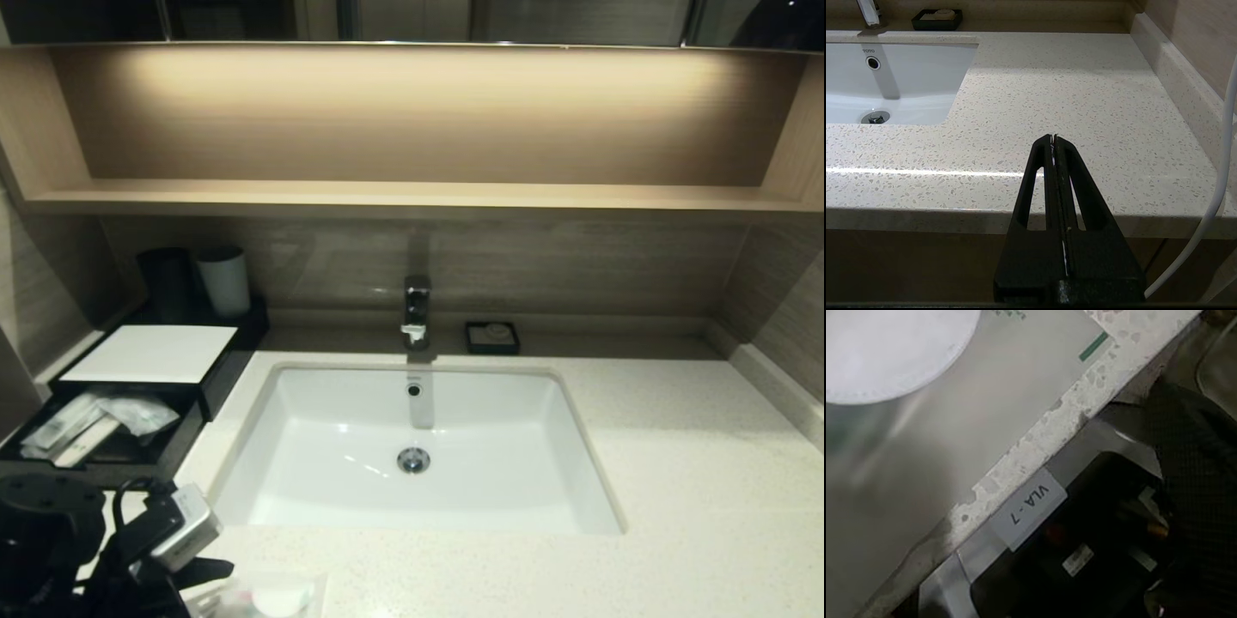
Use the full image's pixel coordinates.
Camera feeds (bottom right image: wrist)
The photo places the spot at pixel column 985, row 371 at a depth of 16cm.
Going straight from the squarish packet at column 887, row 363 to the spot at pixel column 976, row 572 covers 64cm.
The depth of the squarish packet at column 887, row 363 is 15cm.
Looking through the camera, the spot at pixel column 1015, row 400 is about 16cm away.
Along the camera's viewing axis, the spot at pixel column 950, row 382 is 16cm out.
